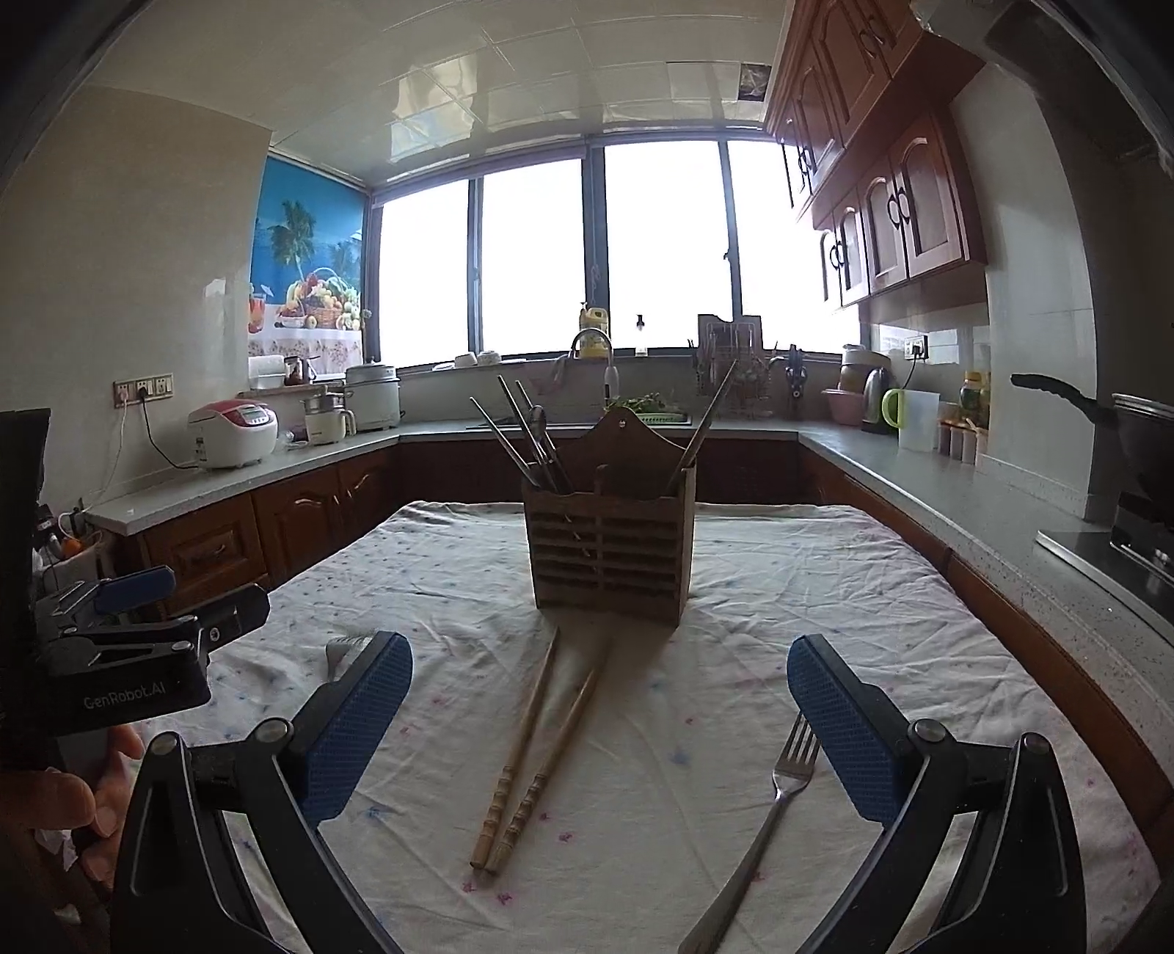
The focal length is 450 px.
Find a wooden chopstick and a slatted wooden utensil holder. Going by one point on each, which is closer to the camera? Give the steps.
Wooden chopstick: at (515, 756), depth ≈ 24.0 cm
Slatted wooden utensil holder: at (601, 551), depth ≈ 39.9 cm
Compare the depths: 24.0 < 39.9
Closer: wooden chopstick
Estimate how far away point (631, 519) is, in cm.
38.1
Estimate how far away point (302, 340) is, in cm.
176.1
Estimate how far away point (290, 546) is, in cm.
109.4
